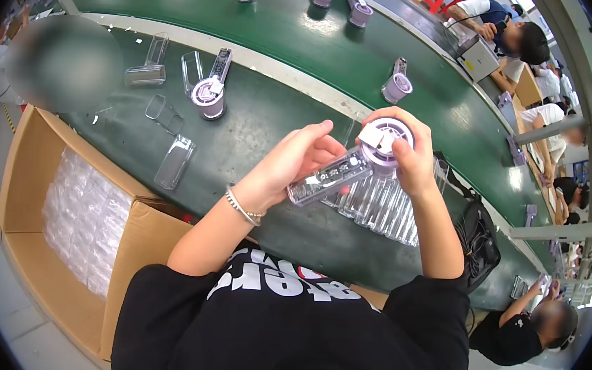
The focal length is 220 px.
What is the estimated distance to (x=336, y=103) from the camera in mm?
424

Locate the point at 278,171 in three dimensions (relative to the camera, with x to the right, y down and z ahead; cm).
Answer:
(-1.8, -1.4, 22.1)

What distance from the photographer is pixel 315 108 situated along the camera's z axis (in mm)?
413

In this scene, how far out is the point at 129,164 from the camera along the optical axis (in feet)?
1.103

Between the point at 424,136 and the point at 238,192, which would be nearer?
the point at 424,136

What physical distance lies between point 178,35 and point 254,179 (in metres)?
0.474

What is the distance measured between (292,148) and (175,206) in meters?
0.282

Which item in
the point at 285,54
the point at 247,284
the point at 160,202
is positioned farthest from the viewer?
the point at 285,54

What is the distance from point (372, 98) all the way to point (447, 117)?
27.5cm

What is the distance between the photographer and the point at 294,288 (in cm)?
24.7

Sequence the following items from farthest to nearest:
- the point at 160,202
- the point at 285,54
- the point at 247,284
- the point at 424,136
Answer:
the point at 285,54
the point at 160,202
the point at 247,284
the point at 424,136

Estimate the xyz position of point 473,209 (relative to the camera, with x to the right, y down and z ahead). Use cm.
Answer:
(50.1, 7.6, 45.8)

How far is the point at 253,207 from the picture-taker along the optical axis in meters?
0.244

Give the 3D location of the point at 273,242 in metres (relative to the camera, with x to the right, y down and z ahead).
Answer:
(-0.042, 0.104, 0.386)

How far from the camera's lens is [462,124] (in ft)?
1.671

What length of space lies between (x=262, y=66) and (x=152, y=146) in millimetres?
280

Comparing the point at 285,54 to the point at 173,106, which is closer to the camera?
the point at 173,106

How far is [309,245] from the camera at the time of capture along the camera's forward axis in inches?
15.49

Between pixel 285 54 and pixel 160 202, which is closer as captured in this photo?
pixel 160 202

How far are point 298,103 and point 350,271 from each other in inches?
13.81

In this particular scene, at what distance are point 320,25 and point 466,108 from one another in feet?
1.764

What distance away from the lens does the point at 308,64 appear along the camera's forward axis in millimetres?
433

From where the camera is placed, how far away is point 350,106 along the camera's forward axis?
16.99 inches
